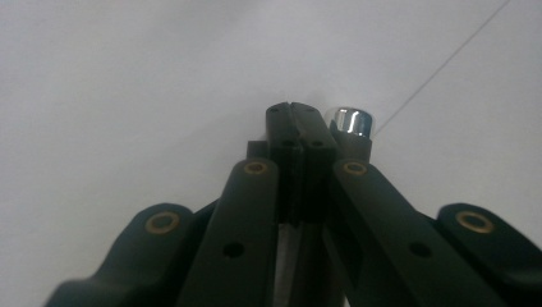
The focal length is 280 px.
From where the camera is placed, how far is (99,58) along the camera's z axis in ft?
0.34

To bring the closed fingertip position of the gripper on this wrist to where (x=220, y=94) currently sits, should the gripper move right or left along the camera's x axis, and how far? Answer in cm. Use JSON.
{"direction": "left", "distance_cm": 2.5}

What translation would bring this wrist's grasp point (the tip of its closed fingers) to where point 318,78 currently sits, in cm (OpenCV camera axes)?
(1.5, -2.7, 0.9)

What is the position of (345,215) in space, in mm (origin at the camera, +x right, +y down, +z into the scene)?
(19, 16, 71)

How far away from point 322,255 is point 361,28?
9.8 centimetres

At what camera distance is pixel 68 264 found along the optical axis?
9.4cm

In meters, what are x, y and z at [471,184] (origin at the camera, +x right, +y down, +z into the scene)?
(0.089, 0.014, 0.122)

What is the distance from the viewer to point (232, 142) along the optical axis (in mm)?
108

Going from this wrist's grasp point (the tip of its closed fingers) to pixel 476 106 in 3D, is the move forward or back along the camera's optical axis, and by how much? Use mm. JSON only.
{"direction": "forward", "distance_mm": 20}

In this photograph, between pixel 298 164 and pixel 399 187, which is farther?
pixel 399 187

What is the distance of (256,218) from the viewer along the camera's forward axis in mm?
62

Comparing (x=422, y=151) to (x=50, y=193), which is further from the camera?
(x=422, y=151)

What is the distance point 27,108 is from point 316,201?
10.6 centimetres

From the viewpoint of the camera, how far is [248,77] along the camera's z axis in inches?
4.42

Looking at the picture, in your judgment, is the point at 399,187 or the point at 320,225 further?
the point at 399,187

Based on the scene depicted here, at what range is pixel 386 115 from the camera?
0.394ft

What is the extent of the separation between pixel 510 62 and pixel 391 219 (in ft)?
0.43

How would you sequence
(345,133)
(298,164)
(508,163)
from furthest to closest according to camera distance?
(508,163) → (345,133) → (298,164)

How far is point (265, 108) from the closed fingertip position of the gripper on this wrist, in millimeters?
16

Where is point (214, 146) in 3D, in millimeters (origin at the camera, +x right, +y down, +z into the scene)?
(-22, -3, 107)

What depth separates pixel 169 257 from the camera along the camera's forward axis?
0.178 ft

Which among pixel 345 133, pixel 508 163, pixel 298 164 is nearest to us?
pixel 298 164

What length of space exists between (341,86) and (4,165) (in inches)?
5.06

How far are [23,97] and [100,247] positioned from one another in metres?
0.06

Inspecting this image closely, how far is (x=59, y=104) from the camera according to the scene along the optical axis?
100 millimetres

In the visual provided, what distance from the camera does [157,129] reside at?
10.4 cm

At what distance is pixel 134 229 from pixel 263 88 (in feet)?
0.24
